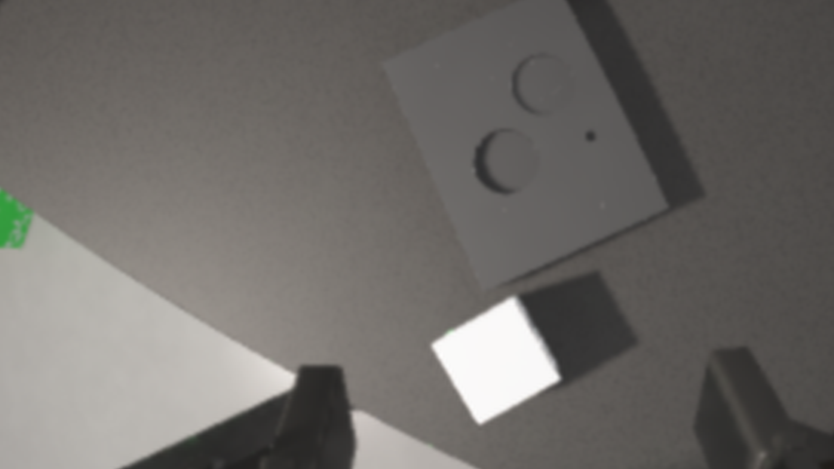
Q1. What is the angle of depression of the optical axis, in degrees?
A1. 79 degrees

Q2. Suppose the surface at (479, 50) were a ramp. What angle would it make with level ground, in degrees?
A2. 0 degrees

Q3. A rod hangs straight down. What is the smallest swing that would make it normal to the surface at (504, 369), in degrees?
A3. 0 degrees

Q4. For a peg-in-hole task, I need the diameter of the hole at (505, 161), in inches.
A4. 1.7 inches

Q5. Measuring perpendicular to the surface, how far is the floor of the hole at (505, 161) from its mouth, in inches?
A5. 0.3 inches

